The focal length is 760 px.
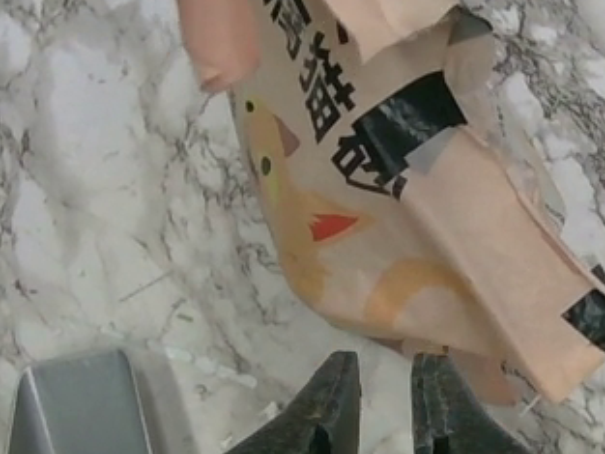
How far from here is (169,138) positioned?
451 millimetres

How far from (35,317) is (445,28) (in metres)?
0.296

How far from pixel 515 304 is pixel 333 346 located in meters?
0.167

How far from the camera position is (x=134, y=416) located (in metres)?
0.378

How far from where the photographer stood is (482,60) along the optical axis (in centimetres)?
22.9

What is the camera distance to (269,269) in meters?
0.411

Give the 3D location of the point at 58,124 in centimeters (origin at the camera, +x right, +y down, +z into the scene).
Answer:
(-13.8, -5.8, 46.8)

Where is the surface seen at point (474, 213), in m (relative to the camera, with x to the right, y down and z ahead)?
(0.054, -0.004, 0.235)

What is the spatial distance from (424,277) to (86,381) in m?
0.194

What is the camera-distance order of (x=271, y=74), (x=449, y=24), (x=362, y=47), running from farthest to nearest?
(x=271, y=74) → (x=449, y=24) → (x=362, y=47)

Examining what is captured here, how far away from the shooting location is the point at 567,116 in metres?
0.409

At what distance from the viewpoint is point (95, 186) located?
0.449m

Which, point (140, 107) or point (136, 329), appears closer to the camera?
point (136, 329)

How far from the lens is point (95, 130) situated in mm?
462

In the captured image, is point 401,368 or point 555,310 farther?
point 401,368

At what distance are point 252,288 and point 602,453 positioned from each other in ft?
0.644

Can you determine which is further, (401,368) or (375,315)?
(401,368)

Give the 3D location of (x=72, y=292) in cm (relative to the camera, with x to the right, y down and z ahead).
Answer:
(-12.1, 3.6, 42.8)

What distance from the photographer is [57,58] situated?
1.589 feet

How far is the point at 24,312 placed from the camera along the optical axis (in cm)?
43.0

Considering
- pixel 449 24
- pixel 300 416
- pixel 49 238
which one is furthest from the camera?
pixel 49 238

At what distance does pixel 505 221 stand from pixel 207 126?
24.9 centimetres

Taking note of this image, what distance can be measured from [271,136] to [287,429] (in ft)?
0.640
